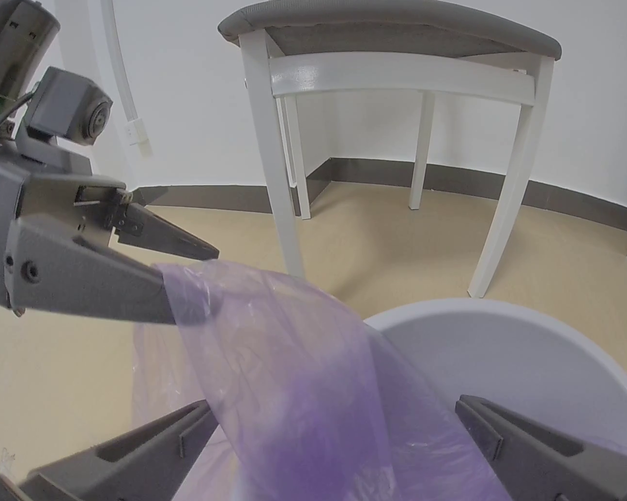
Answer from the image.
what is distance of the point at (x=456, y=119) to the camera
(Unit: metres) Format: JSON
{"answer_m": 0.667}
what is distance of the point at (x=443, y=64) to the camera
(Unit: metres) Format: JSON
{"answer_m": 0.210}
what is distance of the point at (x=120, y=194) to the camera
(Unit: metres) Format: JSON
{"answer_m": 0.145}
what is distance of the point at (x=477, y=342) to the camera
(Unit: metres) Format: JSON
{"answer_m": 0.138}
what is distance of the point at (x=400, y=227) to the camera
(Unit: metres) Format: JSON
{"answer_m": 0.651}
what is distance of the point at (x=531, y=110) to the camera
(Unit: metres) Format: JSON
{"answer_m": 0.228}
